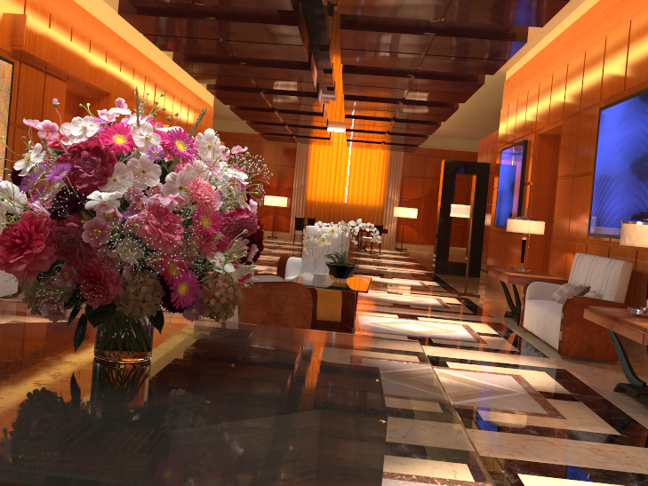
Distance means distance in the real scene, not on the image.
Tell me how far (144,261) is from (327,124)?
1917 centimetres

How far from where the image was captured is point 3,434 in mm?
1277

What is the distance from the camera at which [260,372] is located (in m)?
1.94

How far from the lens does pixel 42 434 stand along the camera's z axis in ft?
4.26

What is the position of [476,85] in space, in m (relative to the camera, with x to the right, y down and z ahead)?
(2.34, -2.43, 12.19)

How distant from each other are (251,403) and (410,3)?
22.3 ft

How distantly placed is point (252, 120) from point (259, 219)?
9406 millimetres

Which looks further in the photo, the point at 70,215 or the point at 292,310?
the point at 292,310

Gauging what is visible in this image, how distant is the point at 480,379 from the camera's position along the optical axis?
19.6ft

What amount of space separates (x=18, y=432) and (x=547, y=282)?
26.8ft

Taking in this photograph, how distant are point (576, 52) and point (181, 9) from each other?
5.18 m

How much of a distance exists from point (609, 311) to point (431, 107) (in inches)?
375

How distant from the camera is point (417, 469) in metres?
1.31

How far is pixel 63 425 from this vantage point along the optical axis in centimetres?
136

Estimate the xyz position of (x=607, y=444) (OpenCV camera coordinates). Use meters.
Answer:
(1.57, 1.12, 4.48)

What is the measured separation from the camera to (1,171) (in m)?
9.06

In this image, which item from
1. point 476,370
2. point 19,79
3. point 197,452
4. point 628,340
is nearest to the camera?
point 197,452

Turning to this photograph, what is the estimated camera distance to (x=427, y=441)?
1.49 m

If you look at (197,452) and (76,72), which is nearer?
(197,452)

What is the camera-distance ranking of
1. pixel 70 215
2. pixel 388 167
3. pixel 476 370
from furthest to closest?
pixel 388 167, pixel 476 370, pixel 70 215

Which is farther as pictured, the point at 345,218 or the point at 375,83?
the point at 345,218

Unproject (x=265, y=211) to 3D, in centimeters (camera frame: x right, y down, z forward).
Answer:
(-217, -115, 2897)

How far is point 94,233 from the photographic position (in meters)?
1.66
